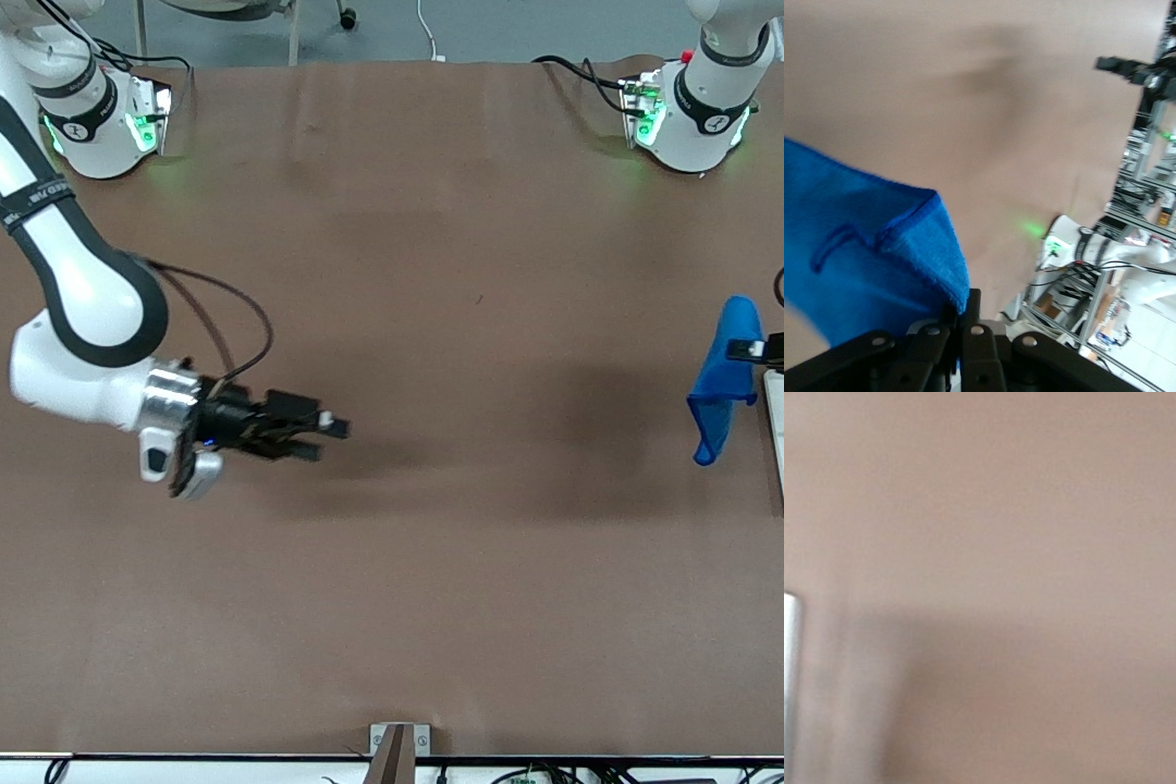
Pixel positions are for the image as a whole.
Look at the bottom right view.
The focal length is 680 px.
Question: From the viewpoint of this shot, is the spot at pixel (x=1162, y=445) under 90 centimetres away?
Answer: yes

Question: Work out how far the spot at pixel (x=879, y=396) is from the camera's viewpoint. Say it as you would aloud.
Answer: sixty-eight centimetres

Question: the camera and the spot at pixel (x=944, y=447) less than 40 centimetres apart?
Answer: no

